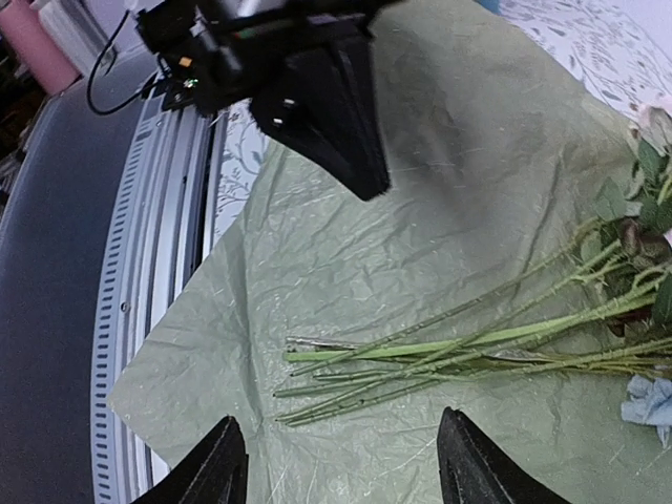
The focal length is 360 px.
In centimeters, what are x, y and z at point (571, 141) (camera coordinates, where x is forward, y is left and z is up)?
(29.6, -23.5, 11.0)

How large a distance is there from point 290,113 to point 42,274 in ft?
1.54

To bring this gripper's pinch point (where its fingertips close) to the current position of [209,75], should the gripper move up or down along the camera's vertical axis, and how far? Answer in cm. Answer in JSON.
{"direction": "up", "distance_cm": 13.5}

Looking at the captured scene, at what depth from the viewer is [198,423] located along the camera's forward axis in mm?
268

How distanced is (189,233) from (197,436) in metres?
0.21

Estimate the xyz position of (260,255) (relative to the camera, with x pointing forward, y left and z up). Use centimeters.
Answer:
(32.5, 7.1, -0.5)

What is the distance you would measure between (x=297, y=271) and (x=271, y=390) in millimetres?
105

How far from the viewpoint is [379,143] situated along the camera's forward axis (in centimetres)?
17.0

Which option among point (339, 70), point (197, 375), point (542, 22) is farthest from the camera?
point (542, 22)

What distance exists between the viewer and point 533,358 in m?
0.23

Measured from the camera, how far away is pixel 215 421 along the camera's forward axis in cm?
26.9

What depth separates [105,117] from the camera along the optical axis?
20.24 inches

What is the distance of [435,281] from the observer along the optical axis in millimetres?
284

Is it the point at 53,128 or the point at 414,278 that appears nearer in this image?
the point at 414,278

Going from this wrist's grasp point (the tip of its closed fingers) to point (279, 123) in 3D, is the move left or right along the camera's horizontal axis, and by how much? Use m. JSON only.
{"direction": "left", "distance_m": 0.032}

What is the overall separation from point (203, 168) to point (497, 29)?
370 mm

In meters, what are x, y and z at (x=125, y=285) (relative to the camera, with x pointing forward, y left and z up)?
(0.351, 0.237, -0.039)

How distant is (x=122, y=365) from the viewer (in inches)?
12.22

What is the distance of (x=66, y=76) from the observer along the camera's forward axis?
2.006 ft

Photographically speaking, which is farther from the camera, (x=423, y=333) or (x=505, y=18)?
(x=505, y=18)

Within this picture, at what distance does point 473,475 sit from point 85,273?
461mm

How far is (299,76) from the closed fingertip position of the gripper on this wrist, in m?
0.14

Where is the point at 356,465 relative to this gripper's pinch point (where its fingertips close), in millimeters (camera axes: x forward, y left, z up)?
(146, -13, -112)

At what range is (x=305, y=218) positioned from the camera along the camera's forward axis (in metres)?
0.32

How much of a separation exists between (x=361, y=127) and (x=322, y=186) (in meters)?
0.17

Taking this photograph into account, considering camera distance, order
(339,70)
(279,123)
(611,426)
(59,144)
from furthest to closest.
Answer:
1. (59,144)
2. (611,426)
3. (279,123)
4. (339,70)

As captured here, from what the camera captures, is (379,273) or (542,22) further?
(542,22)
